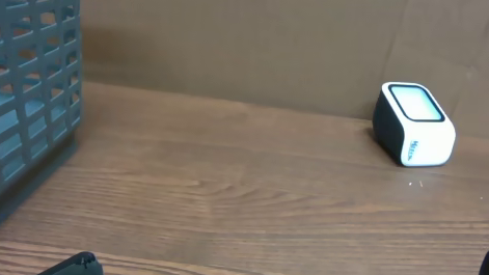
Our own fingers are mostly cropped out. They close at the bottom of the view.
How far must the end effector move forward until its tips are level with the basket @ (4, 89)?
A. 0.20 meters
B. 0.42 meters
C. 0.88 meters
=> A
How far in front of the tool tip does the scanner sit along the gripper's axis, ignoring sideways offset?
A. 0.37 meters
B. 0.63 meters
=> A
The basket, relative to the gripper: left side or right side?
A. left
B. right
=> A
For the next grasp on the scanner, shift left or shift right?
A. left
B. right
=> B
